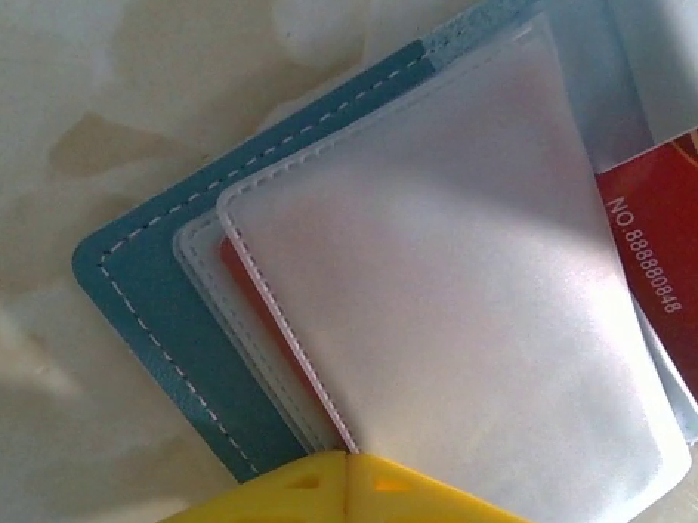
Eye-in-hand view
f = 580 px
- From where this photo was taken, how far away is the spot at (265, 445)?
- The camera is 0.09 metres from the spot at (265, 445).
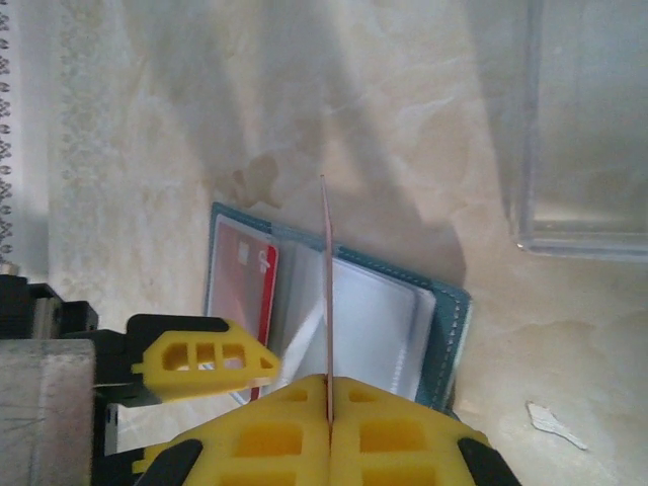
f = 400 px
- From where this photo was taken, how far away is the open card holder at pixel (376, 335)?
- The camera is 0.15 metres from the open card holder at pixel (376, 335).
